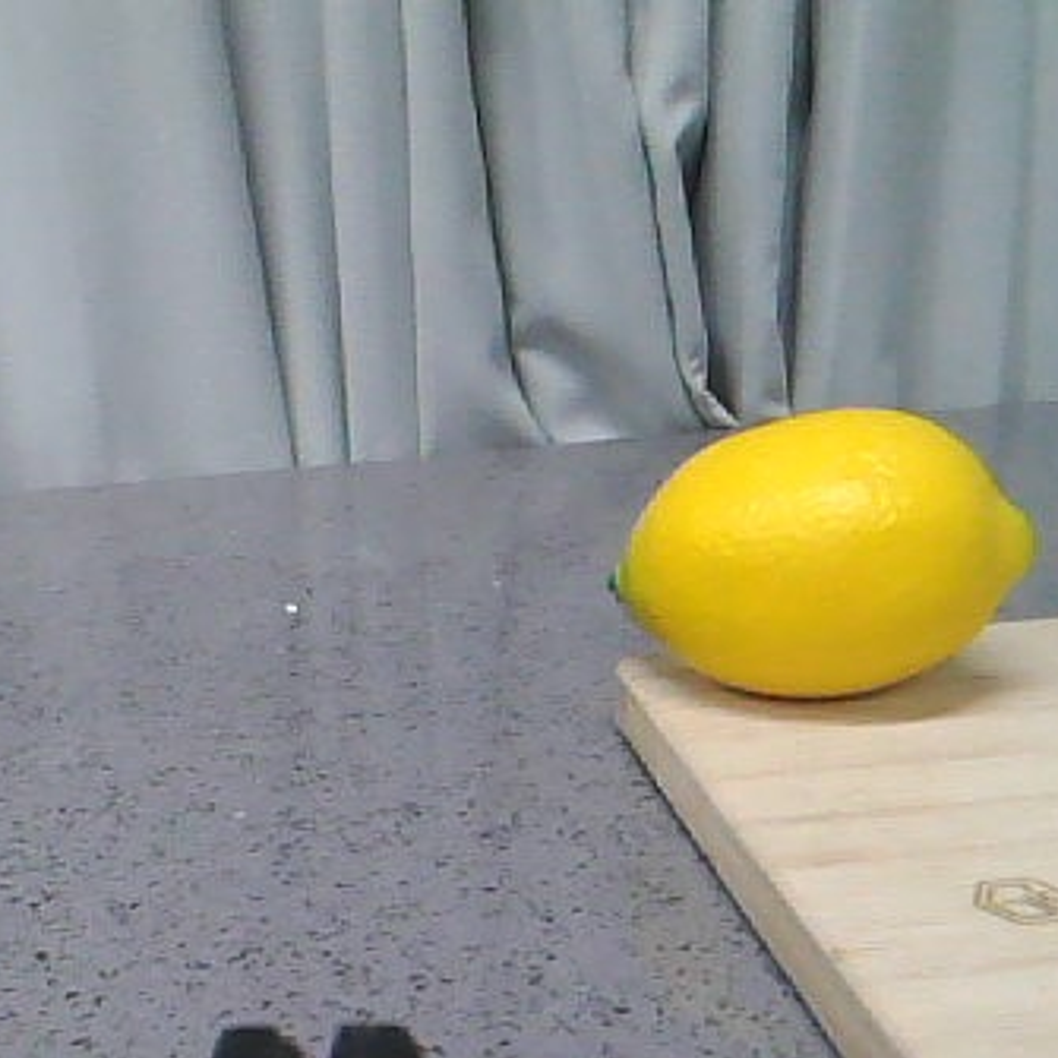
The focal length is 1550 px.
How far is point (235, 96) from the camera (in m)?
0.668
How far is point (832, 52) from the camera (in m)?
0.665
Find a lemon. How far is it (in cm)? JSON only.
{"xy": [832, 551], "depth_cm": 33.7}
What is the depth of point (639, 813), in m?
0.363
